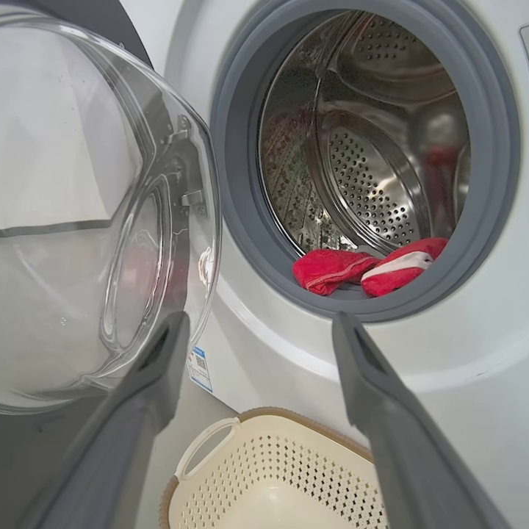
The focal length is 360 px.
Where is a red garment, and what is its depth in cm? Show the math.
Position in the image: (394, 272)
Endpoints: (365, 291), (444, 238)
Span in pixels = sqrt((444 - 365)^2 + (291 - 238)^2) = 95 px
Actual span: about 10.9 cm
Depth = focal length * actual span / span in pixels = 360 * 10.9 / 95 = 41.3 cm
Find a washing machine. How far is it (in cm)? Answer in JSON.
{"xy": [488, 123], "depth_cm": 25.1}
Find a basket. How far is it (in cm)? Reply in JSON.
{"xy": [286, 474], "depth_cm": 53.1}
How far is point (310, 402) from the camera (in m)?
0.49
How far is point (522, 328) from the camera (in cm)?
28.6
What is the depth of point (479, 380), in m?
0.31
